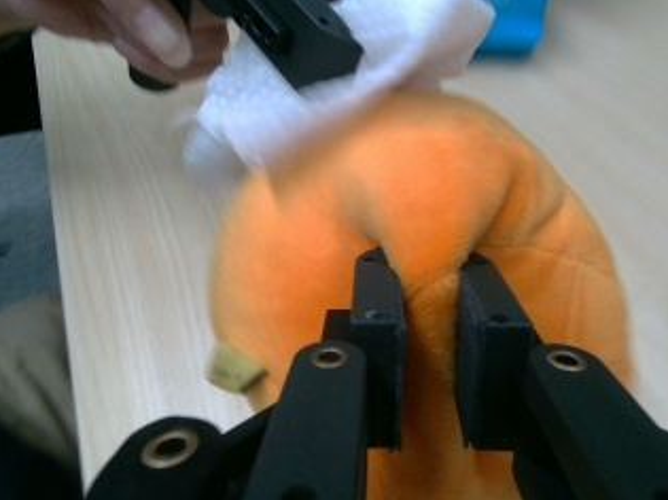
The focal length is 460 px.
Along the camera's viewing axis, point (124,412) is 19.7 centimeters out.
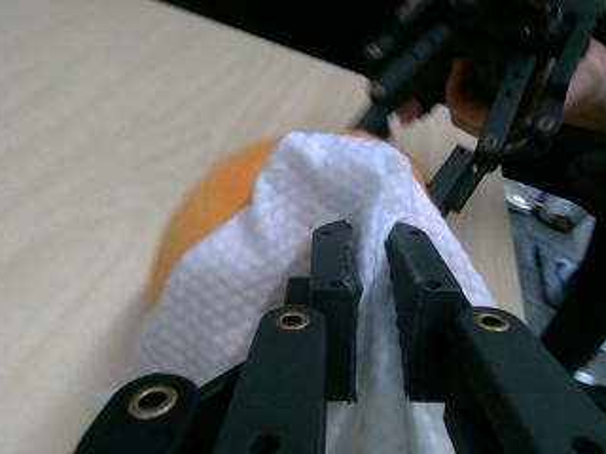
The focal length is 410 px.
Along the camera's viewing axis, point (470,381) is 5.9 centimeters out.
